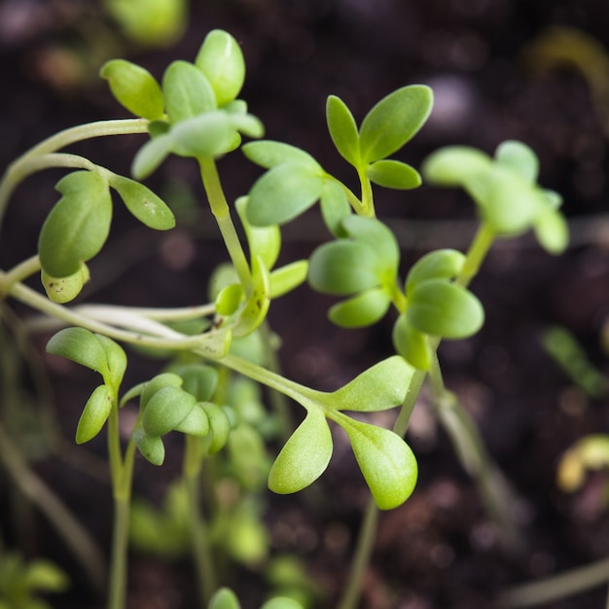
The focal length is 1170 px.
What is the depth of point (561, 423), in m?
0.154
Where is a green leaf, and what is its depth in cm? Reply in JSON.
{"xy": [76, 224], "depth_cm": 8.4}
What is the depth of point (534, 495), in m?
0.150
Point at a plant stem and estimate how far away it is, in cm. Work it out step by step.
Position in the image: (198, 519)
Endpoints: (187, 434), (206, 605)
Size in the image = sqrt((206 - 187)^2 + (605 - 434)^2) = 172 px
Real size ≈ 1.7 cm
Depth = focal length * real size / size in the image = 1170 * 1.7 / 172 = 11.6 cm
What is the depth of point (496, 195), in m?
0.075
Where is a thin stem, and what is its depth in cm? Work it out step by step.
Position in the image: (225, 221)
Endpoints: (203, 159), (249, 290)
Size in the image = sqrt((249 - 203)^2 + (290 - 159)^2) = 139 px
Real size ≈ 1.1 cm
Depth = focal length * real size / size in the image = 1170 * 1.1 / 139 = 9.3 cm
